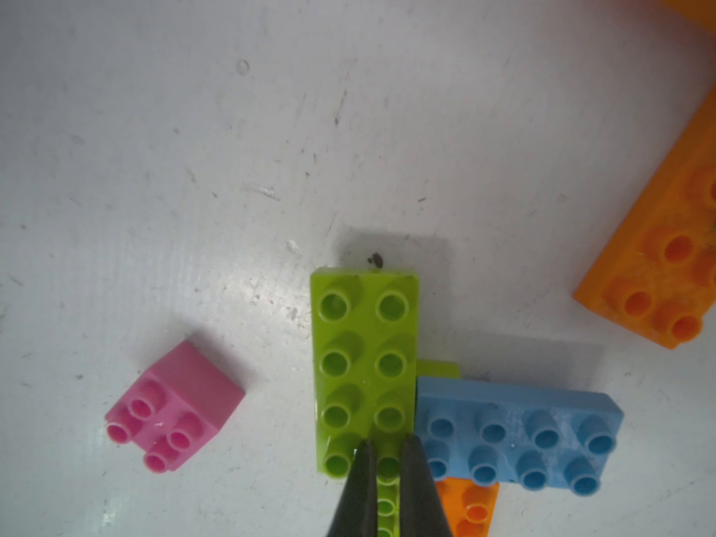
Q1. Would a gripper moving from the lime green brick @ [363, 363] to the blue brick @ [519, 432] need to go rightward in the frame?
A1. yes

Q2. Numbering them 1 and 2 from the right in this photo, which gets number 1, the blue brick @ [519, 432] or the lime green brick @ [363, 363]?
A2. the blue brick

